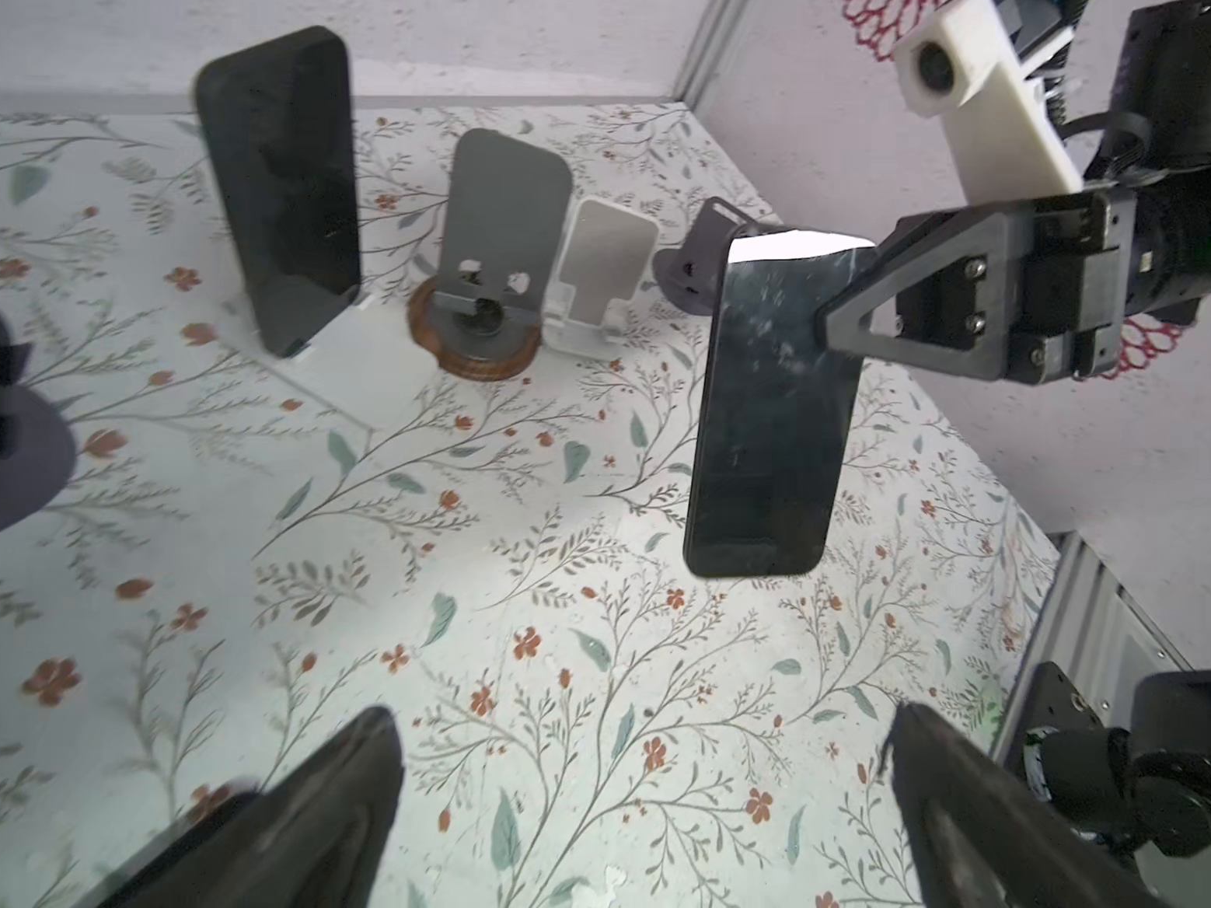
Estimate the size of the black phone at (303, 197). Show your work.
Real size ≈ 14.1 cm
Endpoints: (261, 43), (335, 315)
Size in pixels = √((335 − 261)² + (315 − 43)²) = 282 px
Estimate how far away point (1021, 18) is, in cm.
19.5
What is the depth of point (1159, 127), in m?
0.214
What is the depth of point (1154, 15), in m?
0.211
